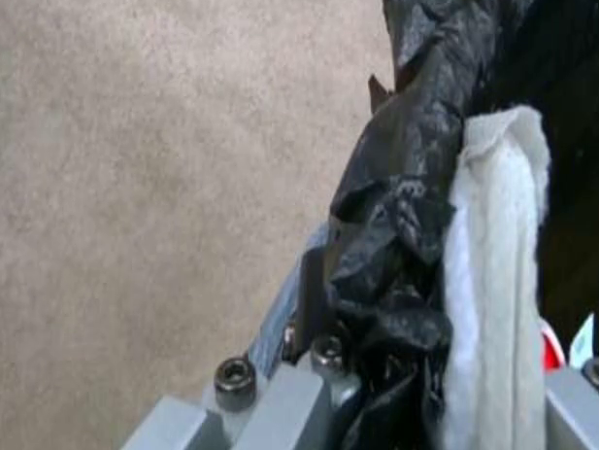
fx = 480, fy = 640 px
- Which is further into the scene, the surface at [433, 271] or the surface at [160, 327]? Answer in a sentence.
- Of the surface at [433, 271] and the surface at [160, 327], the more distant from the viewpoint is the surface at [160, 327].
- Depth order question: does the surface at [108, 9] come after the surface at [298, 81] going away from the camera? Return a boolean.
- false
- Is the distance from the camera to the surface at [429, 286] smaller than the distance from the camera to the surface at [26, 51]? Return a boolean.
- true
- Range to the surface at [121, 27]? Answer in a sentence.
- The estimated depth of the surface at [121, 27] from the camera is 70.2 centimetres.
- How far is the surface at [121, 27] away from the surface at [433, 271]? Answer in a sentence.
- The Euclidean distance from the surface at [121, 27] to the surface at [433, 271] measures 69.6 centimetres.
